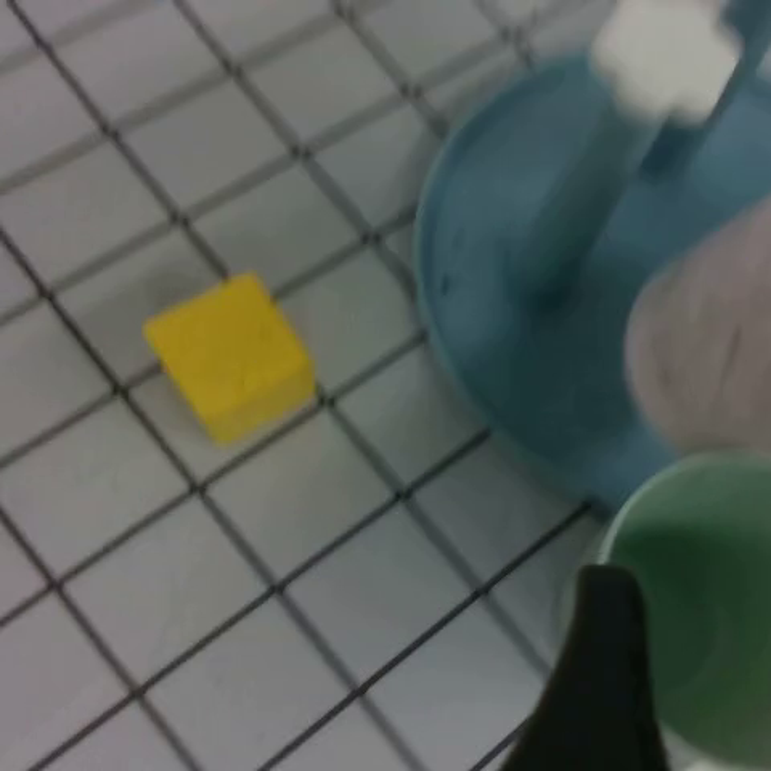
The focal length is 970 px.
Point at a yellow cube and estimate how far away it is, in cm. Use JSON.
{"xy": [233, 357], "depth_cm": 31.2}
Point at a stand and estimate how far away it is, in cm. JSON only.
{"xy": [498, 323], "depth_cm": 37.1}
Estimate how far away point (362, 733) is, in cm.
31.4
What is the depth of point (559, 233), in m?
0.33
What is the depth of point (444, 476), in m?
0.35
